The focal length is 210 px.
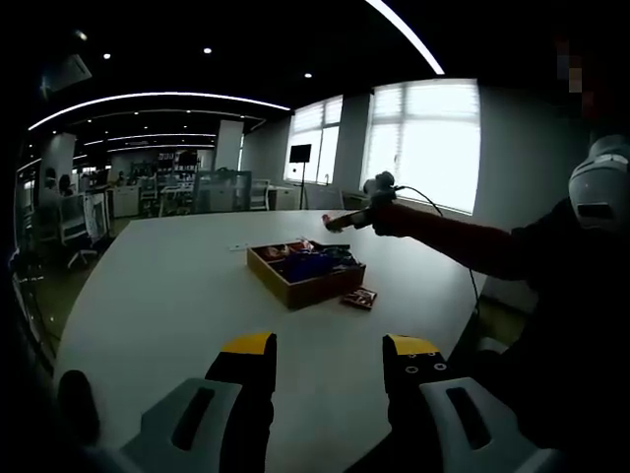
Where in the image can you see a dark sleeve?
[463,244]

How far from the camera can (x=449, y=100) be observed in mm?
1828

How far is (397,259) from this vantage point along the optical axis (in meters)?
0.664

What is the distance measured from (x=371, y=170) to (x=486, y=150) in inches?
67.62

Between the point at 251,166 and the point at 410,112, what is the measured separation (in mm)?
4811

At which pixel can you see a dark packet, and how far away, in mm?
(359, 298), 396 mm

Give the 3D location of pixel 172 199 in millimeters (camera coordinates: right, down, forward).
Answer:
(-3052, -806, 3217)

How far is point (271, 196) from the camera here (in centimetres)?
344.5

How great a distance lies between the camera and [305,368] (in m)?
0.223

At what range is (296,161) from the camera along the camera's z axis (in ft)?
11.930

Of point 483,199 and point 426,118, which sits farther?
point 426,118

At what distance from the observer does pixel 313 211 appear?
4.629ft

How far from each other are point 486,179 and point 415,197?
0.983 metres

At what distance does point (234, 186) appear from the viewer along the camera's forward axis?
1.318 m

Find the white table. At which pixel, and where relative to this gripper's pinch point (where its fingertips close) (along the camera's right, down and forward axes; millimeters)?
[167, 286], offset (-321, 43, 199)

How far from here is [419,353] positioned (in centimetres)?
7.9

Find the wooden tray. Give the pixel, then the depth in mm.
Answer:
[305,274], 375 mm

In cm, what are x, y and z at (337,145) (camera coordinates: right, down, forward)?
(18.3, -163.8, 331.8)

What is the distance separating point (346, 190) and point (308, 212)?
6.763 feet

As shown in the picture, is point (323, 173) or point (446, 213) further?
point (323, 173)

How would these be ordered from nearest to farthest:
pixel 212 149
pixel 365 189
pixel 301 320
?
pixel 301 320, pixel 365 189, pixel 212 149
